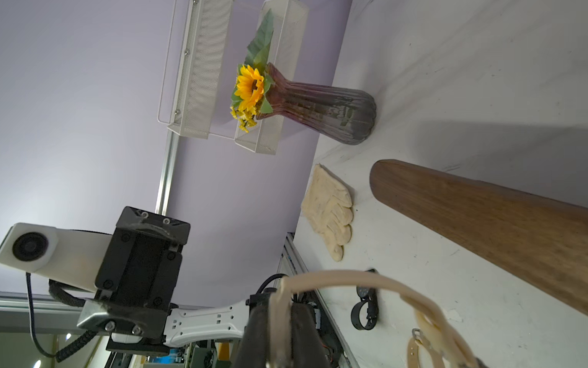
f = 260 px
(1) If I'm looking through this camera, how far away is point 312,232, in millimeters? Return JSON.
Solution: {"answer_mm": 672}
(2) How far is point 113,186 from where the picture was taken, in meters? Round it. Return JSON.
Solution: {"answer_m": 0.66}
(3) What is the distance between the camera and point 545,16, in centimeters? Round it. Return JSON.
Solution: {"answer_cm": 26}
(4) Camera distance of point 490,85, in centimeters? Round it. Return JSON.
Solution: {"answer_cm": 30}
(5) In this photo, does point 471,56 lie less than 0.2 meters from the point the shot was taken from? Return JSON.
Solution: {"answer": false}
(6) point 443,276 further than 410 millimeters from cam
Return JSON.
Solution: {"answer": false}
